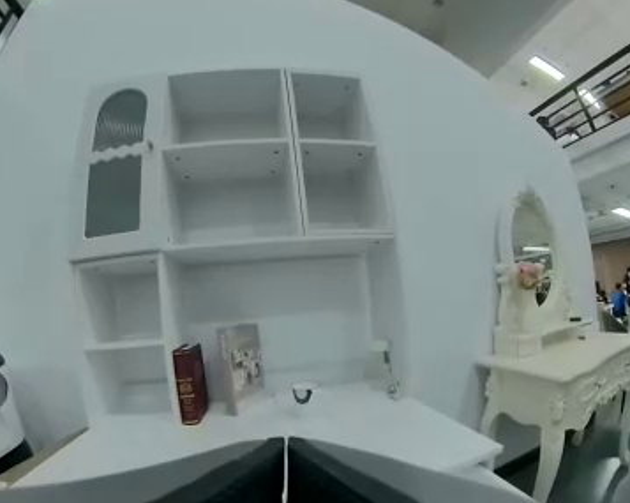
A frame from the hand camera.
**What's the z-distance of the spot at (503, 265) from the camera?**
121.6 cm

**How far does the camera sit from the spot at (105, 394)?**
61.5 cm

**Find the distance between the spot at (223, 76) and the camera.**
87.3 cm

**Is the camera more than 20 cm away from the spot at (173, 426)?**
yes

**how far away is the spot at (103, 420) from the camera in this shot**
55.7 cm

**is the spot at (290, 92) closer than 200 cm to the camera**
yes

